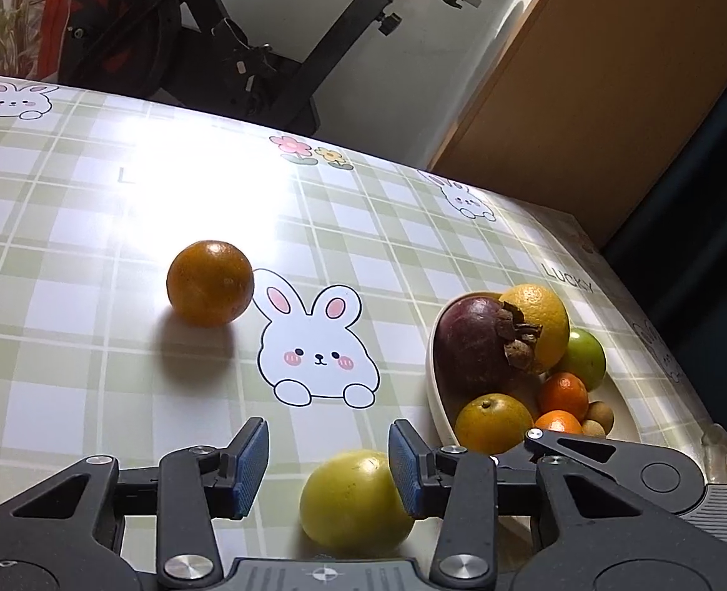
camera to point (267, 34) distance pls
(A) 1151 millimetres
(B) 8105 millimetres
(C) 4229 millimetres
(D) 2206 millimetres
(A)
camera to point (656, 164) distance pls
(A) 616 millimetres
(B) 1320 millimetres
(A)
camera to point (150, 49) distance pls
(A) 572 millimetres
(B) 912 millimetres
(B)
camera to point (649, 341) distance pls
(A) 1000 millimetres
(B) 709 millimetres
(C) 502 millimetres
(C)
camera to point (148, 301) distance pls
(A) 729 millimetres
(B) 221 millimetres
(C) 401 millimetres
(B)
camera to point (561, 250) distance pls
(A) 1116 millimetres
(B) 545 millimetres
(B)
